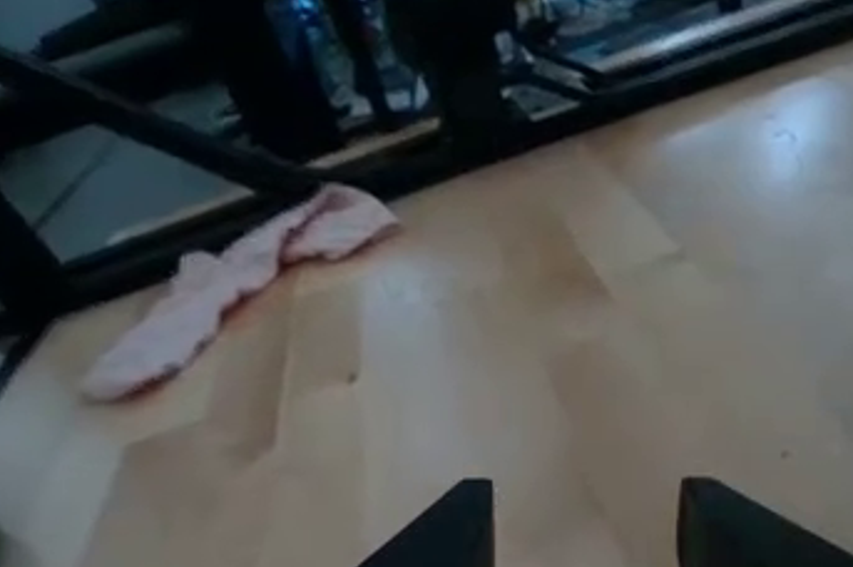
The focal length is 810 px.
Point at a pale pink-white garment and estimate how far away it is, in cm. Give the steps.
Pixel: (344, 220)
Opposite edges: (83, 378), (363, 193)
Size in the image = sqrt((363 - 83)**2 + (378 - 193)**2) = 336 px
Actual size ~ 21.8 cm
Distance = focal length * actual size / size in the image = 810 * 21.8 / 336 = 52.6 cm
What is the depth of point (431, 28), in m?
0.54
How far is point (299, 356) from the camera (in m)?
0.44
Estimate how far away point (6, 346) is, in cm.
58.8
